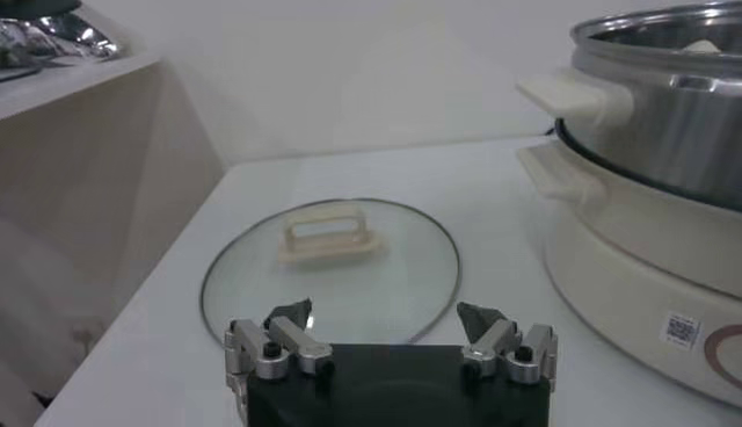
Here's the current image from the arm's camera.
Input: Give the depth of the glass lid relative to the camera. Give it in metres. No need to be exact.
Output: It's roughly 0.41 m from the lens.
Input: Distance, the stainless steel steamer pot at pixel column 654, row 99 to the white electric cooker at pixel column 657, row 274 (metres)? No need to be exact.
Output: roughly 0.11 m
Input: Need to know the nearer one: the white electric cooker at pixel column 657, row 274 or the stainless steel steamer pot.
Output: The nearer one is the stainless steel steamer pot.
